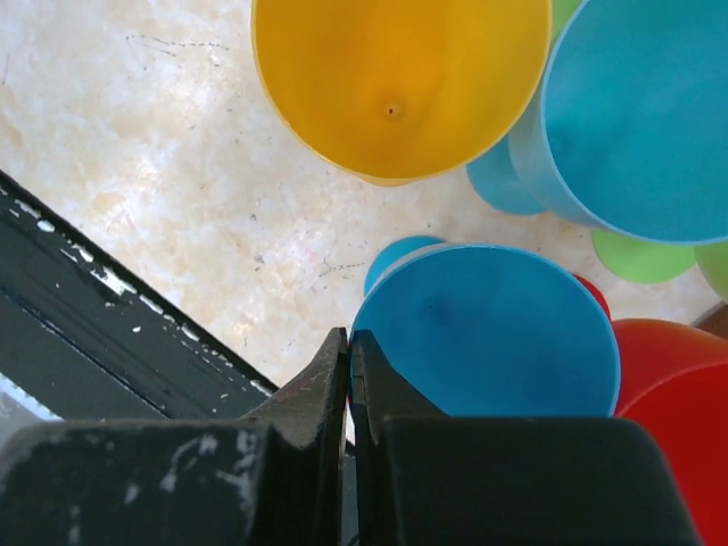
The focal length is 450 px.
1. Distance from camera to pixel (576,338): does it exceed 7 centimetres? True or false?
True
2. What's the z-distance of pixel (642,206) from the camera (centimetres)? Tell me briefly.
The range from the camera to pixel (642,206) is 16.2 centimetres.
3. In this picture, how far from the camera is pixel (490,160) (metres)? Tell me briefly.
In camera coordinates, pixel (490,160) has a depth of 0.277 metres.
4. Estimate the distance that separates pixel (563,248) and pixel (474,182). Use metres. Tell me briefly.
distance from pixel (563,248) to pixel (474,182) is roughly 0.072 metres
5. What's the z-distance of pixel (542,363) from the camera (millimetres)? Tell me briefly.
Relative to the camera, pixel (542,363) sits at a depth of 153 millimetres.
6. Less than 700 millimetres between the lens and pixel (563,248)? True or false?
True
